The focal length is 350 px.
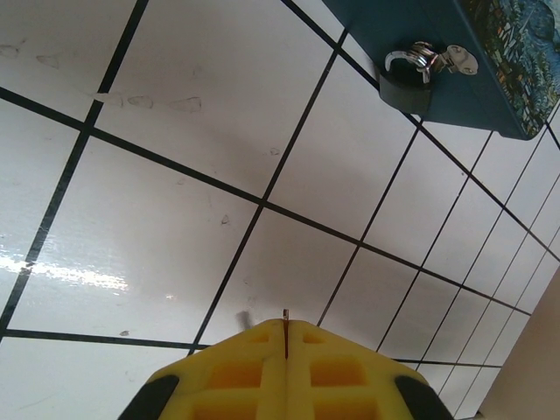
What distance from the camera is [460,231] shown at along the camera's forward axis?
0.348 meters

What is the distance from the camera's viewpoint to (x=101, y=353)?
18.4 cm

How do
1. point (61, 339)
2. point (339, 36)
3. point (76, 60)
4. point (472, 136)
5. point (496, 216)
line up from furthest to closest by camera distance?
1. point (496, 216)
2. point (472, 136)
3. point (339, 36)
4. point (61, 339)
5. point (76, 60)

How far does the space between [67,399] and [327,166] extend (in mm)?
198

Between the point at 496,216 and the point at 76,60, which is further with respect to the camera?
the point at 496,216

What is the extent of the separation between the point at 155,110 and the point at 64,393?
154 millimetres

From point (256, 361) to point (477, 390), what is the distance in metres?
0.631

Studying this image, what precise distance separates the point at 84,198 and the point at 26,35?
6.6 cm

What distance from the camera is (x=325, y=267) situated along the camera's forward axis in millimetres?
256

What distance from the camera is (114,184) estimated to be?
160mm

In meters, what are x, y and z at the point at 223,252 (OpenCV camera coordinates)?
(-0.032, 0.024, 0.204)

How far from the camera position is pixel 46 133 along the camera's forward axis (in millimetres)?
139

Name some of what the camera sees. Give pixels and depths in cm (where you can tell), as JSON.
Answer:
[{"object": "thin bronze metal key", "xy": [286, 318]}, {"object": "small dark metal padlock", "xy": [405, 87], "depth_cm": 20.0}]

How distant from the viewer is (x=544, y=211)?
45.2cm

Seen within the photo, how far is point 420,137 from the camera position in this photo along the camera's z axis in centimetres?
26.6

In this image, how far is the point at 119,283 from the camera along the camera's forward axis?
177mm

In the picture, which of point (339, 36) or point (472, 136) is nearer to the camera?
point (339, 36)

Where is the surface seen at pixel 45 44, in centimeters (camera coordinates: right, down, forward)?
(-8.8, -6.4, 13.0)
